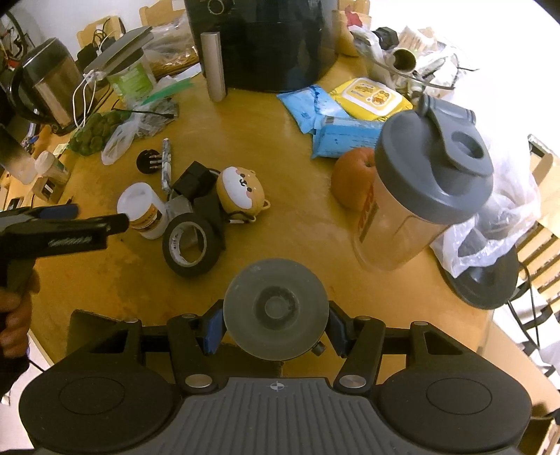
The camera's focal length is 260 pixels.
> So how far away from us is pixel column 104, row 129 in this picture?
39.4 cm.
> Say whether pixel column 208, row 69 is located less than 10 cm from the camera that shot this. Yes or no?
No.
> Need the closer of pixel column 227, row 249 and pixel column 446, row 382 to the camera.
Pixel column 446, row 382.
